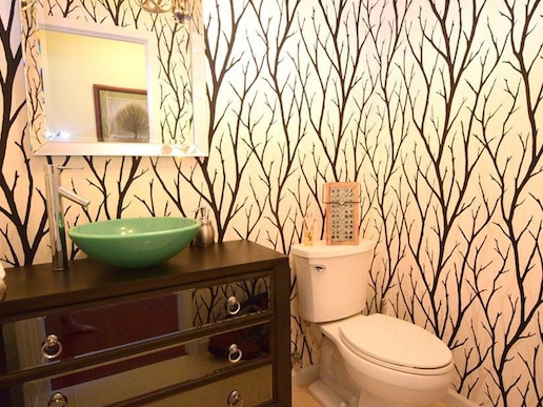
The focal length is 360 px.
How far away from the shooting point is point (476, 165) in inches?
56.1

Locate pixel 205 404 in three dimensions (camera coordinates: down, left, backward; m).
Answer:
(0.70, 0.23, -1.24)

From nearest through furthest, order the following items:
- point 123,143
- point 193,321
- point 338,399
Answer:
point 193,321, point 123,143, point 338,399

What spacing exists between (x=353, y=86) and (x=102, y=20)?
1.16 meters

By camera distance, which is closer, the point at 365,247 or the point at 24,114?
the point at 24,114

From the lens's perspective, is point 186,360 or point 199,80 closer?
point 186,360

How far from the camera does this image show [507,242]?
1332 millimetres

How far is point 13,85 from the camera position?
4.09 feet

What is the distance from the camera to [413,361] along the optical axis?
125 cm

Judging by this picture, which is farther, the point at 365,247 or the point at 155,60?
the point at 365,247

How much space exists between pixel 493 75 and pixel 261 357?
1.39 meters

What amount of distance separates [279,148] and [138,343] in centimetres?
102

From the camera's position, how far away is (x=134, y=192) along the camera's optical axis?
1.44m

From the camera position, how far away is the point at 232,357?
1.27 m

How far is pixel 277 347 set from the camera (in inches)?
52.9

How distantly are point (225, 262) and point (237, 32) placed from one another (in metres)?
0.99

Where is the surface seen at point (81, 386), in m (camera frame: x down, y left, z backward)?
(0.54, 0.55, -1.06)

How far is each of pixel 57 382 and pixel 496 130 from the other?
1704mm

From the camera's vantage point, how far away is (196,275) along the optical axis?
45.6 inches

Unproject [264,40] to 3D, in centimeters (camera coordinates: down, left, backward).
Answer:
(-73, 3, -161)

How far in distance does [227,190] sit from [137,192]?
38cm

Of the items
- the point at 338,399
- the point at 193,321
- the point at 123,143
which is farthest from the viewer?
the point at 338,399

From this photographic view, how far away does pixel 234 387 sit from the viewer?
4.22ft
